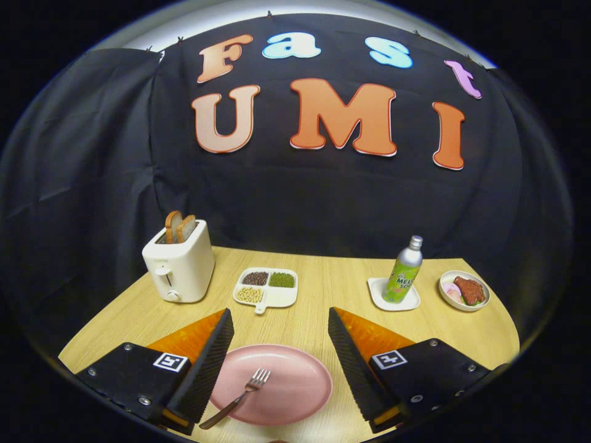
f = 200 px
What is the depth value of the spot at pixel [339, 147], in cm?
61.3 cm
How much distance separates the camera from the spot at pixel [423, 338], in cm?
29.8 cm
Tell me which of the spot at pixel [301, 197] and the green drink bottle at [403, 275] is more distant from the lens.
the spot at pixel [301, 197]
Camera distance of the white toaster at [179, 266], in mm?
364 mm
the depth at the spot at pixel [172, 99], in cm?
59.3 cm
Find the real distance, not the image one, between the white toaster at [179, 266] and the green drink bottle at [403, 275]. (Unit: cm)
48.9 cm
